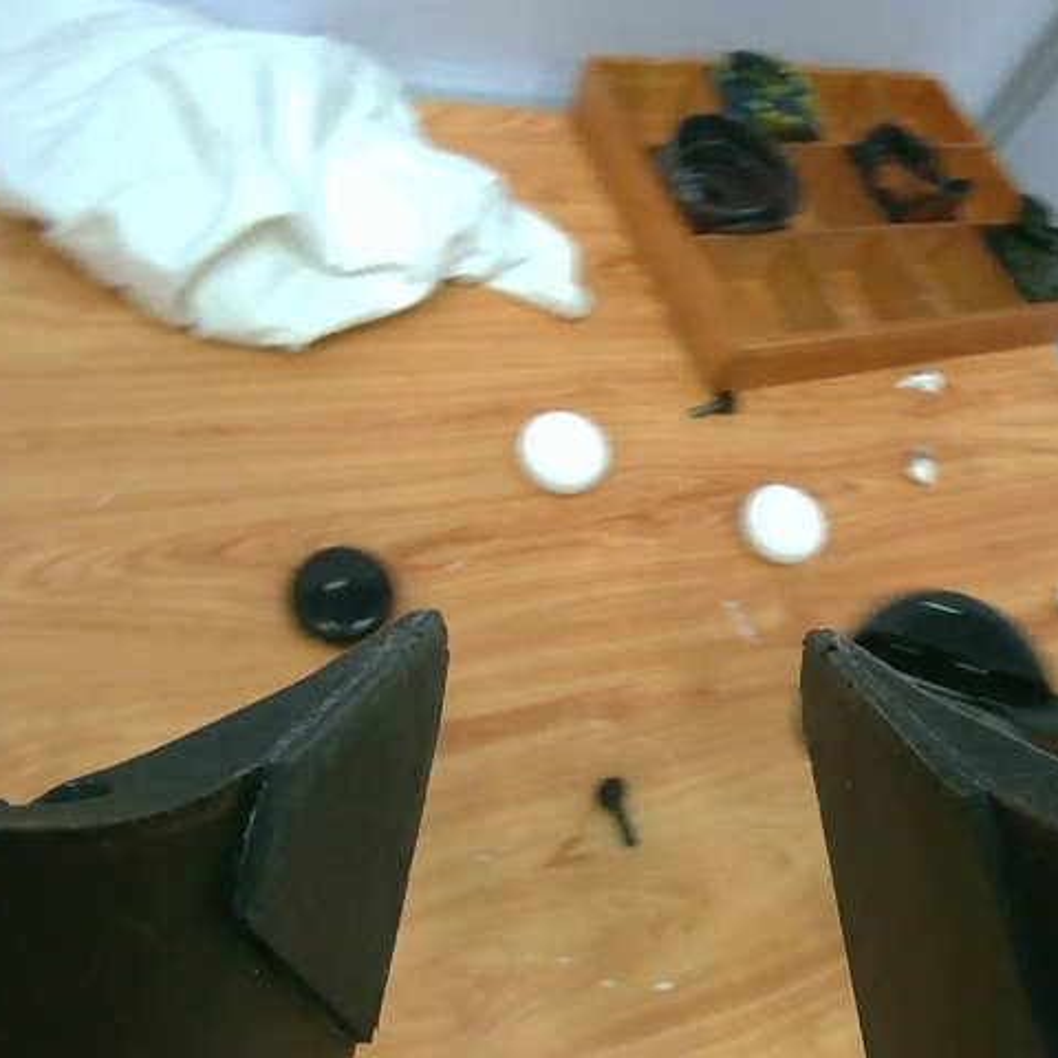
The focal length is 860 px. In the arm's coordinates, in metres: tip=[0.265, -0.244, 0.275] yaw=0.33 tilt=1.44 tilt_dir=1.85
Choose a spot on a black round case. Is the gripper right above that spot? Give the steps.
Black round case: at (342, 591)
Going straight down, the gripper lands at: (417, 891)
Gap right in the image ≈ -0.054 m
Gap up in the image ≈ 0.121 m
Image right, in the arm's axes = (cos(yaw), sin(yaw)) = (cos(0.33), sin(0.33)) = (0.946, 0.324)
Image up, in the arm's axes = (-sin(yaw), cos(yaw)) = (-0.324, 0.946)
Move = gap right × image right + gap up × image up = -0.054 × (0.946, 0.324) + 0.121 × (-0.324, 0.946) = (-0.090, 0.097) m
Target = tip + move = (0.265, -0.244) + (-0.090, 0.097) = (0.175, -0.147) m
Distance to move = √((-0.090)² + 0.097²) = 0.132 m
Lined up (within 0.02 m)? 0.132 ≥ 0.02, so no
